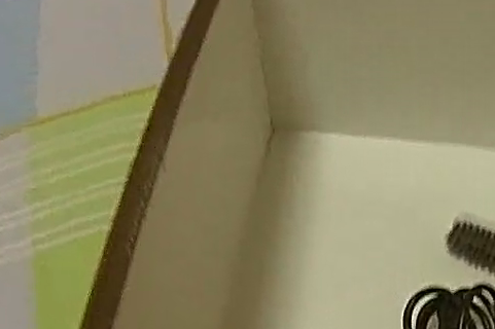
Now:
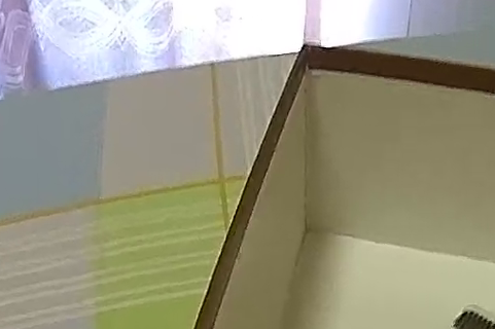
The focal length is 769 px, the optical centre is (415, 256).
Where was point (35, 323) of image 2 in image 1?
out of view
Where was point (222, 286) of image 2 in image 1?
[140, 209]
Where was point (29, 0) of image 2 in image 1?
out of view
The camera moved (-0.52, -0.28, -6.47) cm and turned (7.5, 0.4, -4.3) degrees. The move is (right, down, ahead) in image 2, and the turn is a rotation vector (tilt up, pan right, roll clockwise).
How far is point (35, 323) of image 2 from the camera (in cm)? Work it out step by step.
In image 1: out of view, so can't triangulate
Depth ≈ 34.7 cm
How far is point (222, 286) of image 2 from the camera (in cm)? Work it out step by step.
In image 1: (140, 209)
Lens distortion: too large to triangulate
Depth ≈ 23.8 cm
